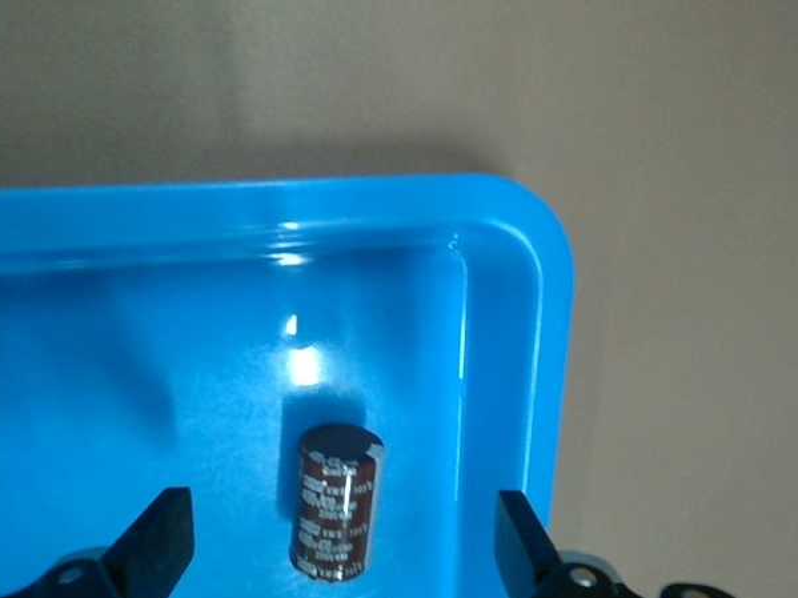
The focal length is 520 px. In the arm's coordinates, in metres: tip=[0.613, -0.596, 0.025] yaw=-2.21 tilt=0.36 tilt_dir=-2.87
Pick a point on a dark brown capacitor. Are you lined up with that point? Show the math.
Dark brown capacitor: pixel (335, 500)
Going straight down, the gripper lands at: (341, 515)
Gap right in the image ≈ -0.002 m
Gap up in the image ≈ 0.006 m
Image right, in the arm's axes = (cos(yaw), sin(yaw)) = (cos(-2.21), sin(-2.21)) = (-0.597, -0.803)
Image up, in the arm's axes = (-sin(yaw), cos(yaw)) = (0.803, -0.597)
Move = gap right * image right + gap up * image up = -0.002 * (-0.597, -0.803) + 0.006 * (0.803, -0.597) = (0.006, -0.002) m
Target = tip + move = (0.613, -0.596) + (0.006, -0.002) = (0.619, -0.598) m
Length of the move = sqrt(0.006^2 + (-0.002)^2) = 0.006 m
Lined up (within 0.02 m)? 0.006 < 0.02, so yes
